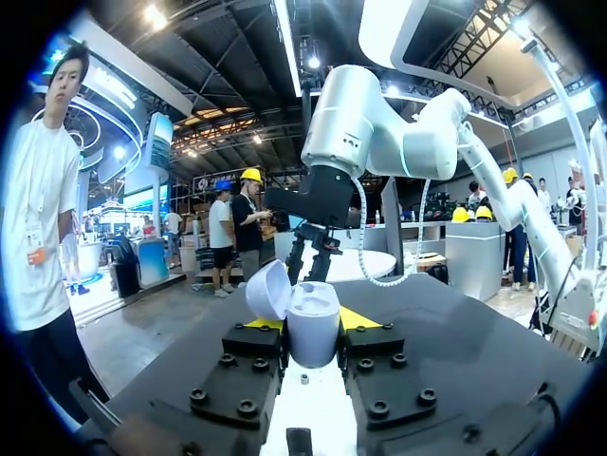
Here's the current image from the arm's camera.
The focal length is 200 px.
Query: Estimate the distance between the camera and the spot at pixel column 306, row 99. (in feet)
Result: It's roughly 8.2 ft from the lens.
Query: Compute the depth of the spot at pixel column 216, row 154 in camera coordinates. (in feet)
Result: I'd estimate 18.3 ft.
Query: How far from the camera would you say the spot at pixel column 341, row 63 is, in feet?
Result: I'd estimate 7.5 ft.
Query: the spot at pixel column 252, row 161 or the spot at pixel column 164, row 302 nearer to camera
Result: The nearer one is the spot at pixel column 164, row 302.
